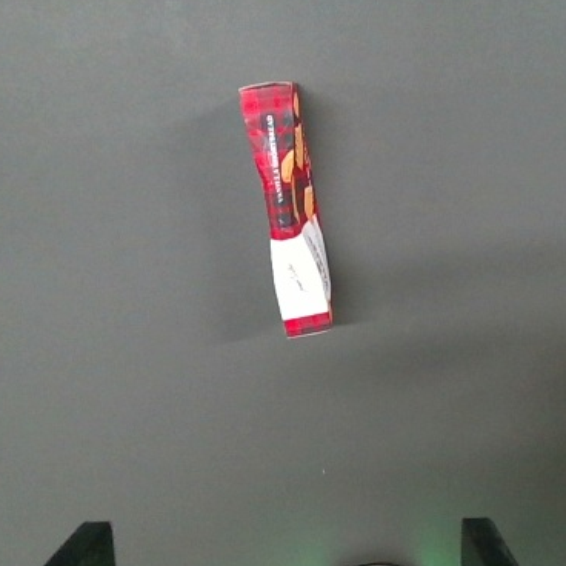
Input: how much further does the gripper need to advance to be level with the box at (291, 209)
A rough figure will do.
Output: The box at (291, 209) lies ahead of the gripper tips, along the gripper axis, by 0.35 m.
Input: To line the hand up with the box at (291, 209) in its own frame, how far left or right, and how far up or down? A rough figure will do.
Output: The in-plane displacement from the gripper axis to the box at (291, 209) amounts to 0.02 m to the left and 0.10 m up.
